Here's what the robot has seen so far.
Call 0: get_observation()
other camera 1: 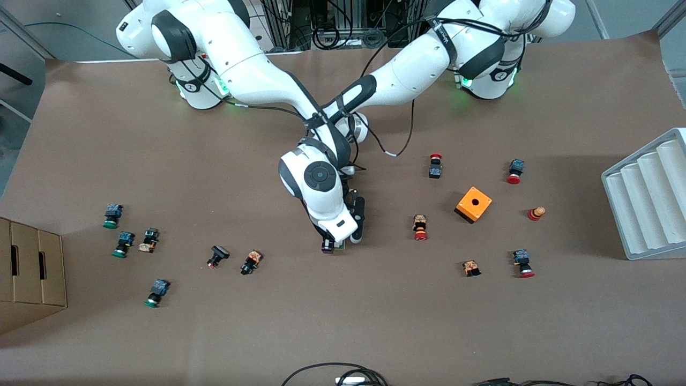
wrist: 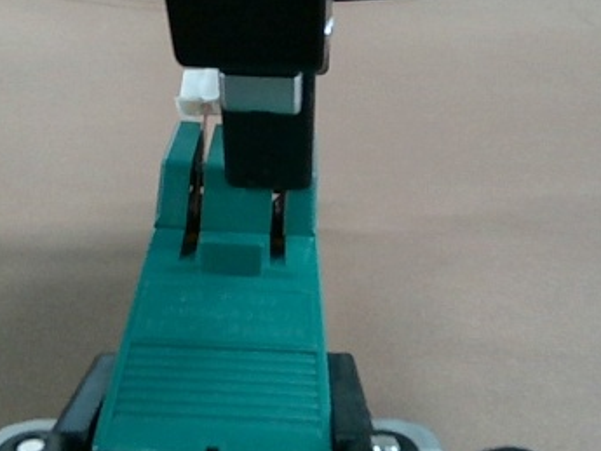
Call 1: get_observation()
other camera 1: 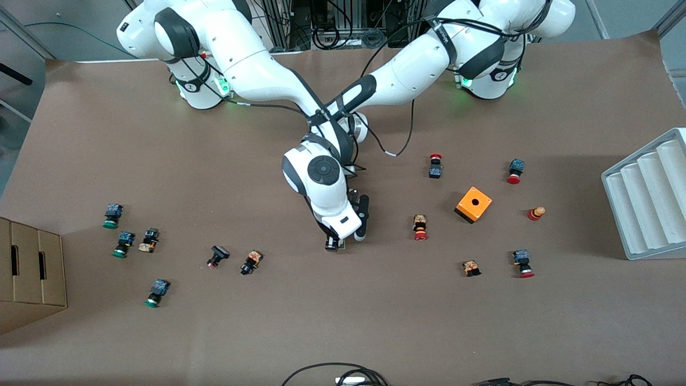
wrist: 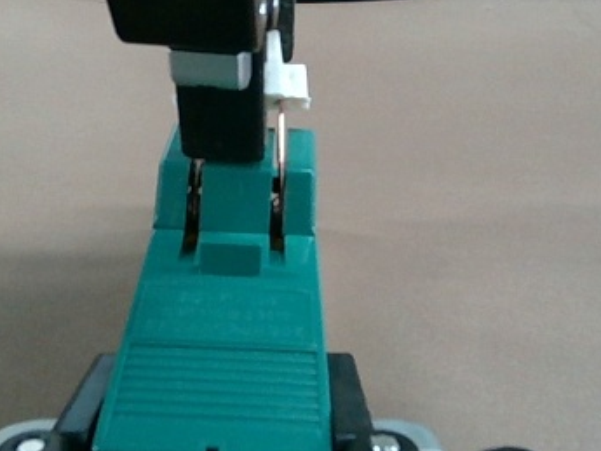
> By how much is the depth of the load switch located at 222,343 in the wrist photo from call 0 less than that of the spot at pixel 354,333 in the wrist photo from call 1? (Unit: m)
0.055 m
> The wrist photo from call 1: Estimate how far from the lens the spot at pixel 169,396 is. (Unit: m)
around 0.130 m
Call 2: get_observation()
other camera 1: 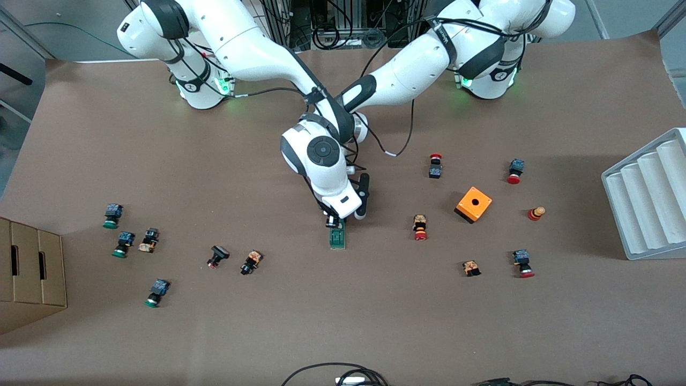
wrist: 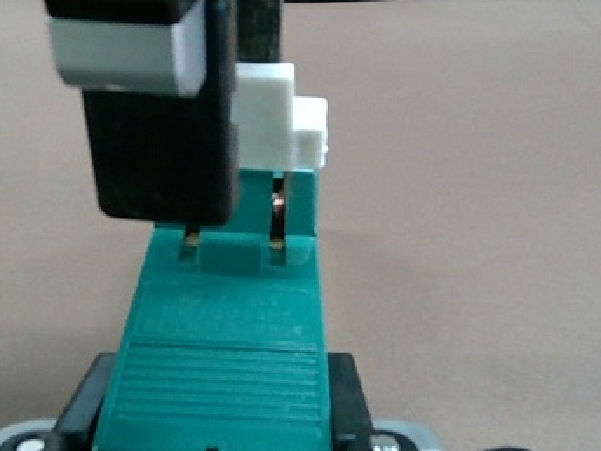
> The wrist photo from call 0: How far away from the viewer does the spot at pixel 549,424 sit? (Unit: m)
around 0.167 m
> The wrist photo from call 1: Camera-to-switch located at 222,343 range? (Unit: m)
around 0.142 m
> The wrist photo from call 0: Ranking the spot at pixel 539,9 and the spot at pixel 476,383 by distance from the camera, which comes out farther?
the spot at pixel 539,9
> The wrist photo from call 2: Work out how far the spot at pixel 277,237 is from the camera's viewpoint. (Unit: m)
around 0.173 m
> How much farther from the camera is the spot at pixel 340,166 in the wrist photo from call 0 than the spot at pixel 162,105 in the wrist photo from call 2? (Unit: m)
0.164 m
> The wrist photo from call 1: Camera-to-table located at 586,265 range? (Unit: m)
around 0.223 m
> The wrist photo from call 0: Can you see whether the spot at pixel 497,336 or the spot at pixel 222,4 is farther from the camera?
the spot at pixel 497,336
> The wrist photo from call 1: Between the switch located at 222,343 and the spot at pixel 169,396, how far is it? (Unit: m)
around 0.016 m
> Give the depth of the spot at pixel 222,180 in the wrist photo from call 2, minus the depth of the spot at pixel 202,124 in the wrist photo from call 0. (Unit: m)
-0.063 m
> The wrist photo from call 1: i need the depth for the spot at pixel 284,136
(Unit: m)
around 0.183 m
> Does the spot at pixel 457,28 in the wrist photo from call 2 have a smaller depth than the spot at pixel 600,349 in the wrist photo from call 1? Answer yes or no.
no
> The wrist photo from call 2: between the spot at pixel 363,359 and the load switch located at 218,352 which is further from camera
the spot at pixel 363,359
